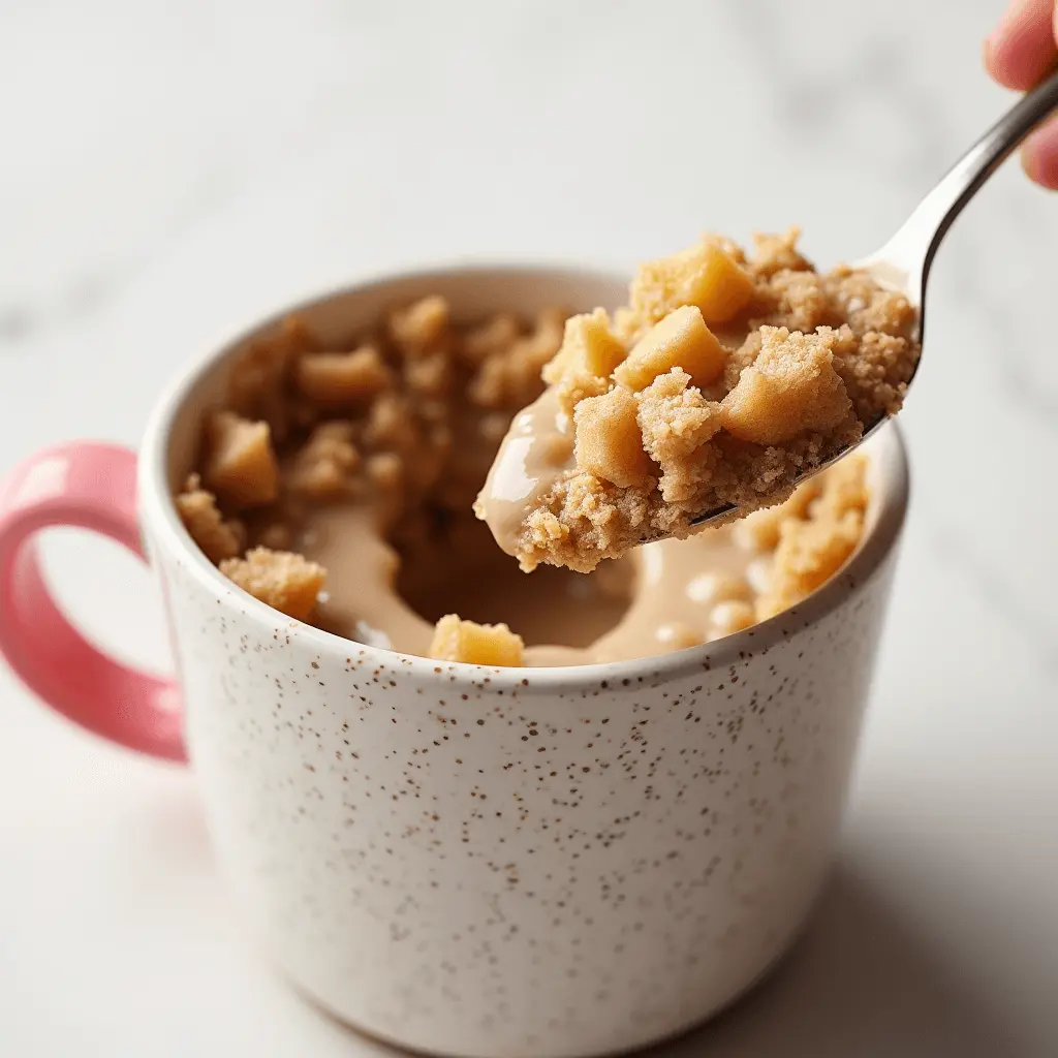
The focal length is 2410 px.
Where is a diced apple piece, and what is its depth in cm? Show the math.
Pixel: (787, 390)
Endpoints: (734, 435), (833, 341)
Size in pixels = √((833 - 734)² + (435 - 341)²) = 137 px
Physical size ≈ 1.4 cm
Depth = focal length · physical size / size in pixels = 2410 · 1.4 / 137 = 24.6 cm
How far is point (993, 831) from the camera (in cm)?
32.1
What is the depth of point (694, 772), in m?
0.26
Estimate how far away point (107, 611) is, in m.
0.36
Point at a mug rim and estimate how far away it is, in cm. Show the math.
Pixel: (470, 672)
Endpoints: (142, 449), (862, 587)
Size in pixels = √((862 - 142)² + (587 - 449)²) = 733 px
Physical size ≈ 8.0 cm
Depth = focal length · physical size / size in pixels = 2410 · 8.0 / 733 = 26.3 cm
